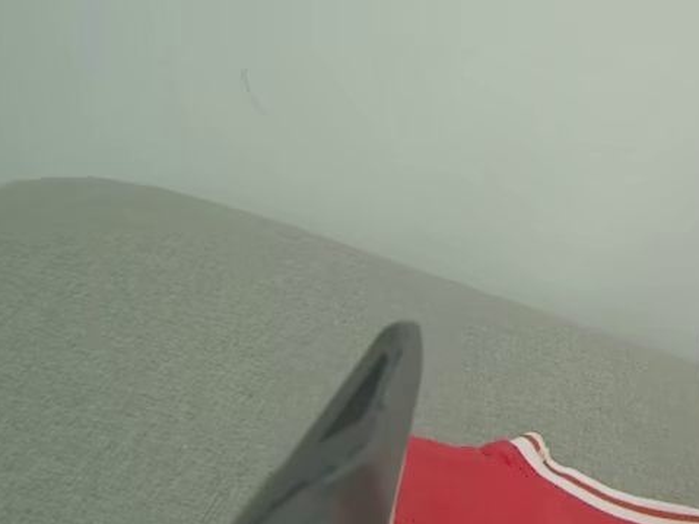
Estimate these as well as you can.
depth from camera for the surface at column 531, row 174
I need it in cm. 56.7
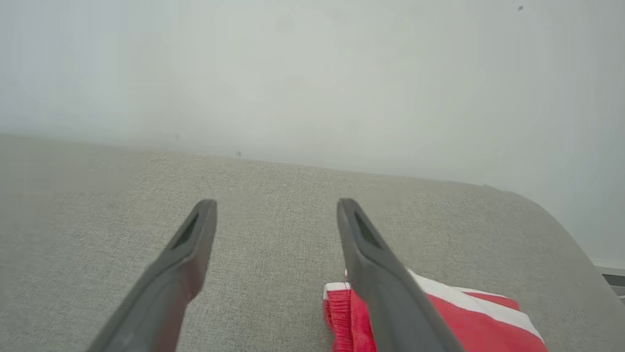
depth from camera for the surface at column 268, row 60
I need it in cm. 46.7
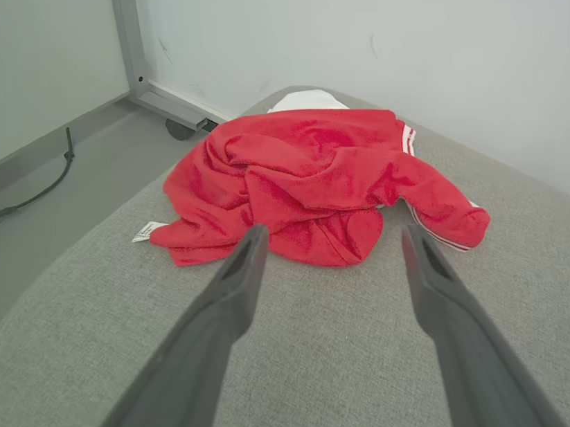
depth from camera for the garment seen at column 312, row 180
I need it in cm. 25.7
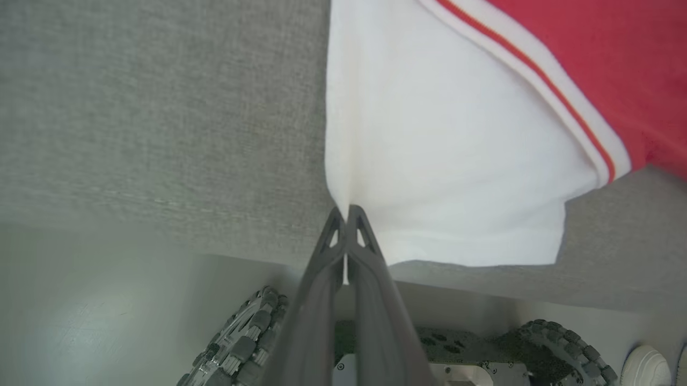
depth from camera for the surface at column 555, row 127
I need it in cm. 10.7
